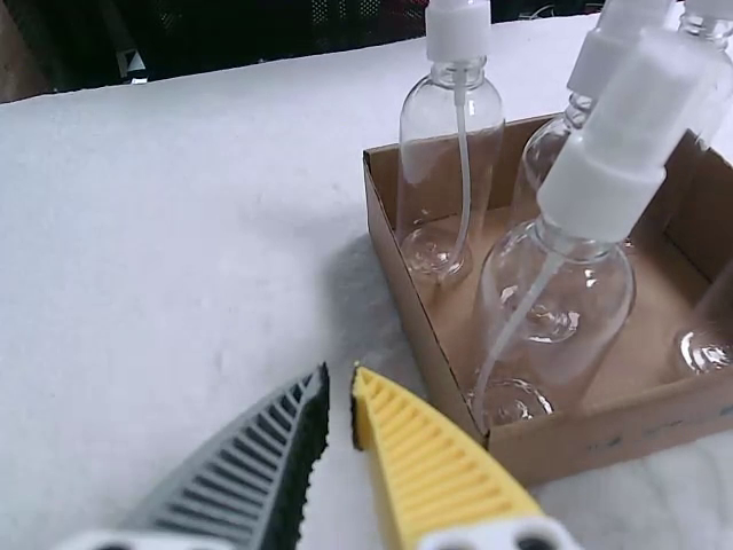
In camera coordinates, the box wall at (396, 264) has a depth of 242 mm.
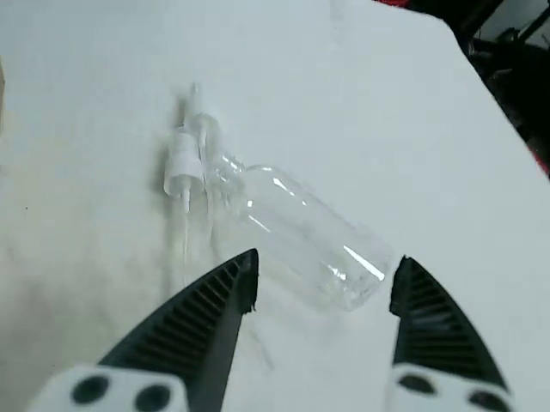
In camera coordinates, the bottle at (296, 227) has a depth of 262 mm.
